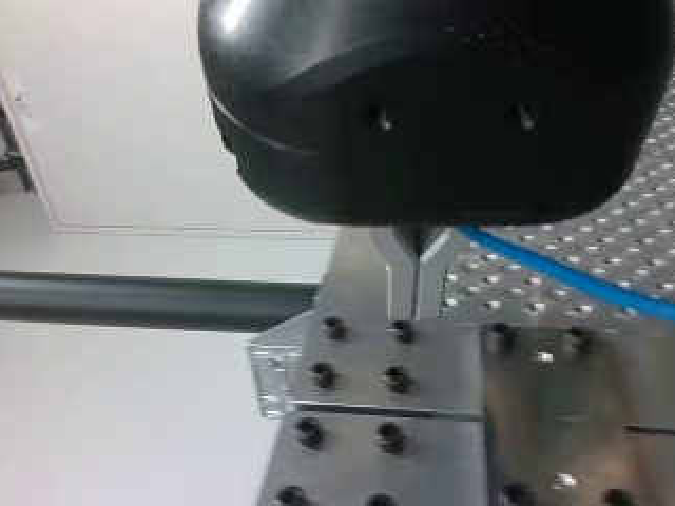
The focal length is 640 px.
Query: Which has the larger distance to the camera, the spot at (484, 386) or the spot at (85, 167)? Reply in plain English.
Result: That would be the spot at (85, 167).
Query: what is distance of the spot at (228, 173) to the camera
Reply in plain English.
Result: About 157.0 centimetres.
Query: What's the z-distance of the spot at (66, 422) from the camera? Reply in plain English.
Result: It's about 117.1 centimetres away.
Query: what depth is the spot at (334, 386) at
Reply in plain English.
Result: About 25.5 centimetres from the camera.
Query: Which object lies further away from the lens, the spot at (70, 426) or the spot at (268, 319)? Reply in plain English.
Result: I'd go with the spot at (70, 426).
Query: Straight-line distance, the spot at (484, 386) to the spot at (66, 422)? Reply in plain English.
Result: They're about 110.4 centimetres apart.
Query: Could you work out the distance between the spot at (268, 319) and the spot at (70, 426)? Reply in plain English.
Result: Around 95.9 centimetres, point to point.
